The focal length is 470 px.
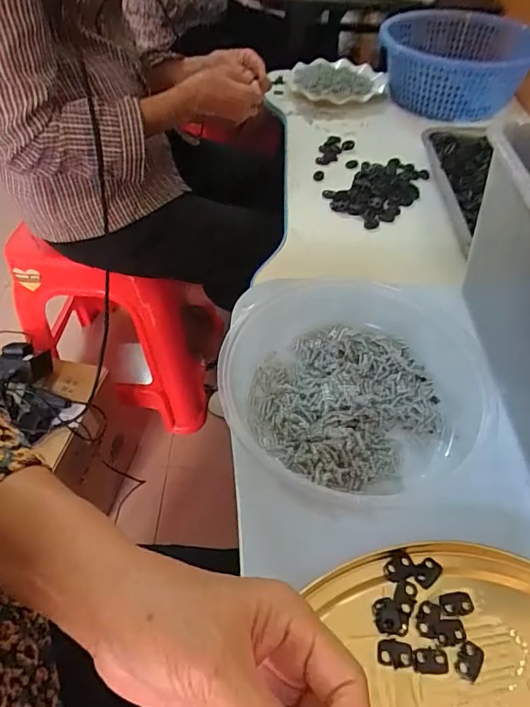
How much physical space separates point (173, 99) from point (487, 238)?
48.5 centimetres

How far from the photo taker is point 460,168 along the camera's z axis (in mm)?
623

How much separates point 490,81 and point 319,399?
72.9 cm

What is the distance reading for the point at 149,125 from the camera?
2.360 ft

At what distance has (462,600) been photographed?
0.925 feet

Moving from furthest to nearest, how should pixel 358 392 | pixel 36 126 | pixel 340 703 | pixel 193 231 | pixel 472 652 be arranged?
pixel 193 231, pixel 36 126, pixel 358 392, pixel 472 652, pixel 340 703

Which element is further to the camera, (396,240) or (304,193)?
(304,193)

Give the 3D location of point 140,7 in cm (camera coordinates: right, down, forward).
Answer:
(-32.6, -90.7, 123.7)

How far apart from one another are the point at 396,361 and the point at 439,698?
0.216 m

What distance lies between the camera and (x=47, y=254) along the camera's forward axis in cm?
86.6

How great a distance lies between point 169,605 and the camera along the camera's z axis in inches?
7.92

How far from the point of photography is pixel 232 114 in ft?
2.152

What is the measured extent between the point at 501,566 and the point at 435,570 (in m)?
0.040

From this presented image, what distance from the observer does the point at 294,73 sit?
901 millimetres

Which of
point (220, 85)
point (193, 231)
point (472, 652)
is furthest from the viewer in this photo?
point (193, 231)

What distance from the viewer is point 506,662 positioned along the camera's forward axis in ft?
0.865

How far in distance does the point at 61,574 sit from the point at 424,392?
0.896 ft

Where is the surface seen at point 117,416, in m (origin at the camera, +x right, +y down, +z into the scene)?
(-0.327, 0.139, 1.047)

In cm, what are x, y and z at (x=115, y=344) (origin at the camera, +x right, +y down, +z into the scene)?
(-41.3, -2.4, 130.0)

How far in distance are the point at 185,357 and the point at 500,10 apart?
3.398ft

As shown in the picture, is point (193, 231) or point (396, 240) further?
point (193, 231)

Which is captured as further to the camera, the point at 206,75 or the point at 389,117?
the point at 389,117

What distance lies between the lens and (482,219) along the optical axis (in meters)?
0.392
